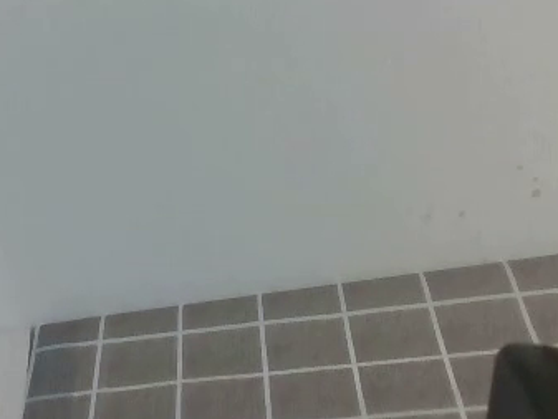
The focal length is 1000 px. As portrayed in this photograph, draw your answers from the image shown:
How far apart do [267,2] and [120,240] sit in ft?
0.61

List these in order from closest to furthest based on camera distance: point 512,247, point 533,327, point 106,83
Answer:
point 106,83
point 533,327
point 512,247

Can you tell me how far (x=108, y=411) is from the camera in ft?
1.93

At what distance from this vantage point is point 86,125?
572 millimetres

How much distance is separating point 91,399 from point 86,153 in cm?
14.8

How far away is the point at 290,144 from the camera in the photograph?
0.60 metres

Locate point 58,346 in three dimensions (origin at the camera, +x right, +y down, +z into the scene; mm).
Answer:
(-142, 90, 642)

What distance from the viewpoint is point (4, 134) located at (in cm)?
57.1

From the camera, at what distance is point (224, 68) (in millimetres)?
560

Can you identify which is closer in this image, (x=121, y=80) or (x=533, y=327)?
(x=121, y=80)

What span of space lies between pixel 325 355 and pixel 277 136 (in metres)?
0.14

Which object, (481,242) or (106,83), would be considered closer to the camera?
(106,83)

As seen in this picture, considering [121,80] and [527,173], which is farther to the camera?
[527,173]

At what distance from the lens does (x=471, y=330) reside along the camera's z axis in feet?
2.02

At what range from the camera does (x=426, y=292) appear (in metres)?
0.65

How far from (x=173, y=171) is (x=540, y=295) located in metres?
0.24

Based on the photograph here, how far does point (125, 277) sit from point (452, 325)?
207 millimetres

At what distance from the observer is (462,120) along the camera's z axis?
1.970 feet

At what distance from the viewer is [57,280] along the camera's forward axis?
64.3cm

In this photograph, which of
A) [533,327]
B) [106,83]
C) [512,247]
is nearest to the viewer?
[106,83]

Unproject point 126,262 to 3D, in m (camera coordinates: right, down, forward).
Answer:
(-0.098, 0.034, 0.639)

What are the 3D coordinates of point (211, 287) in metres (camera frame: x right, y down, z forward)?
(-0.045, 0.051, 0.660)

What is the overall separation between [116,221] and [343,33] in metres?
0.18
